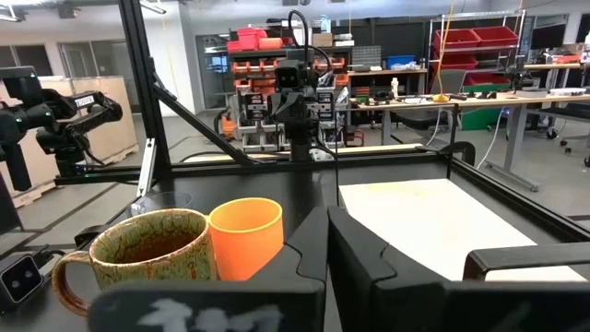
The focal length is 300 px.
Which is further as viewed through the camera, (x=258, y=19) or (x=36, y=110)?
(x=258, y=19)

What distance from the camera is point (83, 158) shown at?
763mm

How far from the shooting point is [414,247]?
13.77 inches

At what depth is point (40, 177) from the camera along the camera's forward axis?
314.3 cm

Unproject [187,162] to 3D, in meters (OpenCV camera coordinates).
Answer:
(-0.301, -0.014, 0.826)

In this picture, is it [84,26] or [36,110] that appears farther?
[84,26]

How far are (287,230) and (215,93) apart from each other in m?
5.005

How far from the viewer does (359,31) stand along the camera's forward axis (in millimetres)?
4110

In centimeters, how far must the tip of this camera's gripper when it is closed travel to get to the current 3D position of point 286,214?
43.5

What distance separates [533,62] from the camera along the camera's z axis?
3622mm

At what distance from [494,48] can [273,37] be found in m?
2.829

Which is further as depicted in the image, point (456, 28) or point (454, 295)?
point (456, 28)

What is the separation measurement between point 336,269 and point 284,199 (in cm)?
51.7

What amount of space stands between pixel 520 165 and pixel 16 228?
15.676ft

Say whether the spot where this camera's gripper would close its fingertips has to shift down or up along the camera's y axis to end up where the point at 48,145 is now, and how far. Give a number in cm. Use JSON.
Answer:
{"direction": "up", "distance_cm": 7.4}

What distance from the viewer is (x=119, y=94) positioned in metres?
4.105

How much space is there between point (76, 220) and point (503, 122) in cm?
488.2

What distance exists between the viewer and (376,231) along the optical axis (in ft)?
1.278

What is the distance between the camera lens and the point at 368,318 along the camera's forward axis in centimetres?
6.2

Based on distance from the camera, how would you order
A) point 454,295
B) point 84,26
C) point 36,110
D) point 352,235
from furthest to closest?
1. point 84,26
2. point 36,110
3. point 352,235
4. point 454,295

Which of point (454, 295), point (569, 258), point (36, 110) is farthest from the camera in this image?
point (36, 110)

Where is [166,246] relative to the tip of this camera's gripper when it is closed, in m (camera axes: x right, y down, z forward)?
(-0.149, 0.065, 0.207)

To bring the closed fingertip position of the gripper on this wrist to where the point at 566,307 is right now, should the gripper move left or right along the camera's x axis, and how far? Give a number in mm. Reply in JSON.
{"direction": "right", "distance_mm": 21}

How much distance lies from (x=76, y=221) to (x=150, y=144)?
2.472m

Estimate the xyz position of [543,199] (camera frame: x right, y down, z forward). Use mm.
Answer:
(1961, 251, 2345)

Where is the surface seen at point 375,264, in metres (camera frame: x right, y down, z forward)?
(0.017, 0.021, 0.064)

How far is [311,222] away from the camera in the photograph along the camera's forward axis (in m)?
0.088
